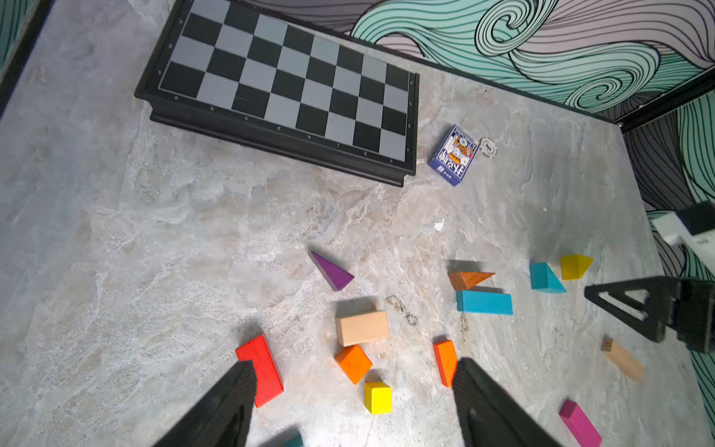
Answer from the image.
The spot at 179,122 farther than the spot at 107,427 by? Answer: 83 millimeters
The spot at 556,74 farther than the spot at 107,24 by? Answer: 208 millimeters
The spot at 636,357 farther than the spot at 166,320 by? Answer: 174 millimeters
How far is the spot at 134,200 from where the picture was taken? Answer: 291 millimeters
